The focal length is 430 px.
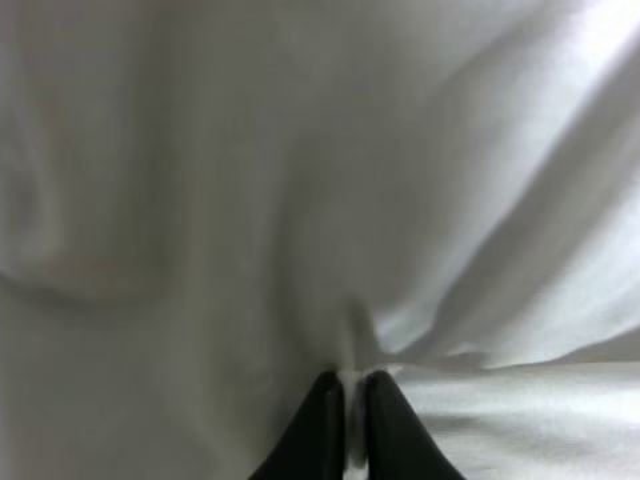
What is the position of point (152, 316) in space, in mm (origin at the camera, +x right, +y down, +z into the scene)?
(-35, 16, 95)

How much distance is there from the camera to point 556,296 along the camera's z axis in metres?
0.093

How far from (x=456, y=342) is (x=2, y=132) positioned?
0.101 m

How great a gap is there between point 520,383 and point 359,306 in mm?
44

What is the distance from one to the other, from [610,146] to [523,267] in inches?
1.22

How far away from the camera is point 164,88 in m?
0.084

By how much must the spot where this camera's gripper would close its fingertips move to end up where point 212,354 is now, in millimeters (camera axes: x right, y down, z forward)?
(-30, -9, 2)

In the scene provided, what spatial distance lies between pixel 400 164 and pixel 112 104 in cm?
5.6

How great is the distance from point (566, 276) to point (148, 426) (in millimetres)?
100

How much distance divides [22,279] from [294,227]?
5.6 cm

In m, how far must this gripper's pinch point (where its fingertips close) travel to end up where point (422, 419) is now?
0.020

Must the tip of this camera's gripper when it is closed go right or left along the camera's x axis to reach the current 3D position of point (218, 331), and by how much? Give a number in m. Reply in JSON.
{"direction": "left", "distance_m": 0.029}

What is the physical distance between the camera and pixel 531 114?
8.4cm

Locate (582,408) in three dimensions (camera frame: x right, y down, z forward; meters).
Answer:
(0.064, 0.041, 0.100)

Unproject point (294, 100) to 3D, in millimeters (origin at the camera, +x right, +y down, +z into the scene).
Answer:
(-5, -27, 84)

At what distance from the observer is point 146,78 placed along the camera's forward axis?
0.083 m

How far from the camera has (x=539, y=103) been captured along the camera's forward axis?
84 millimetres

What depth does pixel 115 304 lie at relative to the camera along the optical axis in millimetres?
95

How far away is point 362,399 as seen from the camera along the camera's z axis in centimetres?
9.7

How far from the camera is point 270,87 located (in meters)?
0.083

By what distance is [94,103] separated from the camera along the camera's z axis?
84 millimetres
